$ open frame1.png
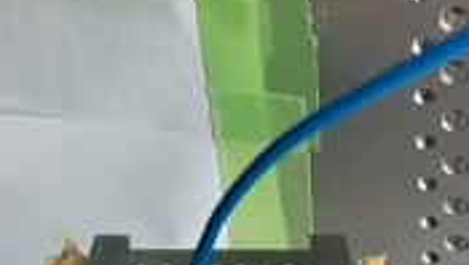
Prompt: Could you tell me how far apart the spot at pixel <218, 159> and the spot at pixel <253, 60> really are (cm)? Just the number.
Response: 5.6

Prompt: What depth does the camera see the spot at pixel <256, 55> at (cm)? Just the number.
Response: 29.5

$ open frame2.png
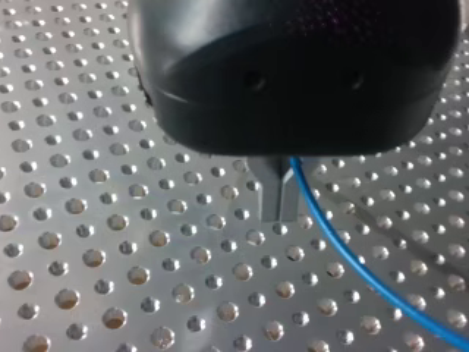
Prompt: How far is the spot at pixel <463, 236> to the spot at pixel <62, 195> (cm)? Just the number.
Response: 20.5

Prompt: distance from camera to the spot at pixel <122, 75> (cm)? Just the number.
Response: 26.6

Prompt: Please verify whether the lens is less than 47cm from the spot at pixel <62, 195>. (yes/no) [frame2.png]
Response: yes

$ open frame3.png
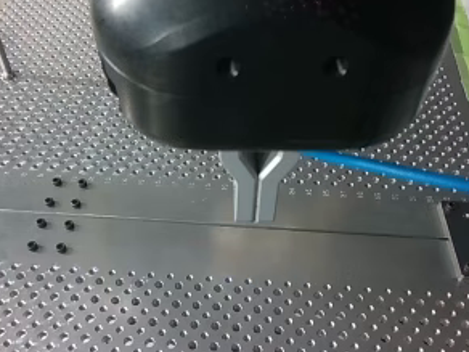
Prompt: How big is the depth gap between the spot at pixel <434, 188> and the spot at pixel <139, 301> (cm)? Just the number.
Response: 11.3

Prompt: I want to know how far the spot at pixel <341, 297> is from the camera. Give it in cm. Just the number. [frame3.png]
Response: 49.1

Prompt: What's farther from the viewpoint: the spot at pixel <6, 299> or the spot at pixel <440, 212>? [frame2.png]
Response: spot at pixel <440, 212>

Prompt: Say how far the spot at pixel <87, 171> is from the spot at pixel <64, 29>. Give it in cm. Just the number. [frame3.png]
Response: 31.5

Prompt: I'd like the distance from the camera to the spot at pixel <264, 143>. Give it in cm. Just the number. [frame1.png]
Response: 32.2

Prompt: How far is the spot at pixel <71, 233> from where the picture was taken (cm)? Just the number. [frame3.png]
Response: 52.4

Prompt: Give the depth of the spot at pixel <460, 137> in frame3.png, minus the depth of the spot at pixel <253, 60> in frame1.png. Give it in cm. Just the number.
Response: 35.5

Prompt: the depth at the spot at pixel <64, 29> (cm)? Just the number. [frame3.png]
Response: 78.1

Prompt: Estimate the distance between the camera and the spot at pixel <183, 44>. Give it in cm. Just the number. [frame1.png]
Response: 30.5

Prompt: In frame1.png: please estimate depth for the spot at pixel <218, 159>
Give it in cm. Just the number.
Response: 33.6

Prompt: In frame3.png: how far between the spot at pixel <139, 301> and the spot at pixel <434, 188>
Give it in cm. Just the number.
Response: 36.8

